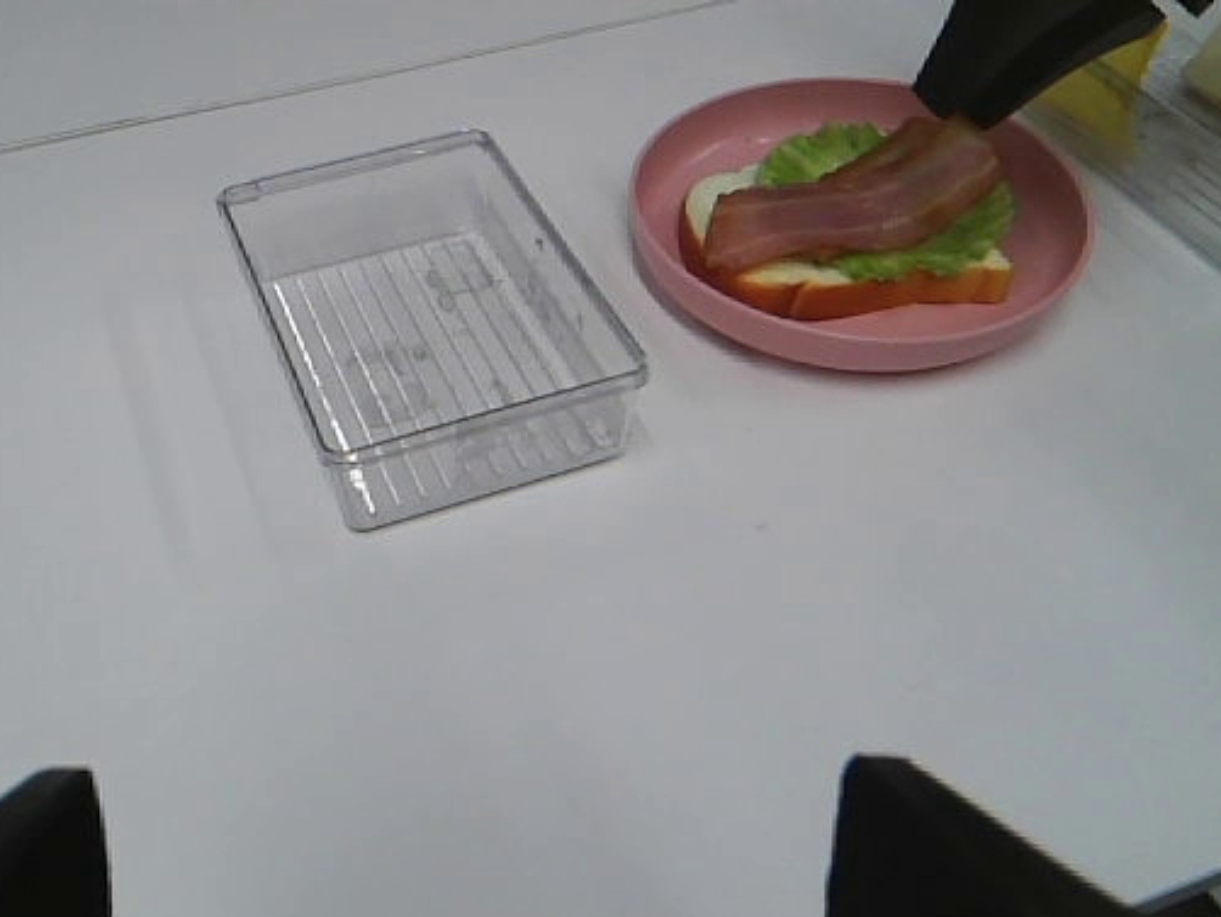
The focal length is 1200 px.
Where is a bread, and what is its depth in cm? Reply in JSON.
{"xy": [801, 290], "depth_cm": 53.2}
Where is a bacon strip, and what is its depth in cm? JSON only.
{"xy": [888, 205], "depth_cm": 54.1}
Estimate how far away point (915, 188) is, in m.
0.542
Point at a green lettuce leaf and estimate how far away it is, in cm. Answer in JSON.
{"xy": [801, 156], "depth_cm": 58.7}
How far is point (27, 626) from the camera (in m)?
0.451
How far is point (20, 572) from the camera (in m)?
0.467
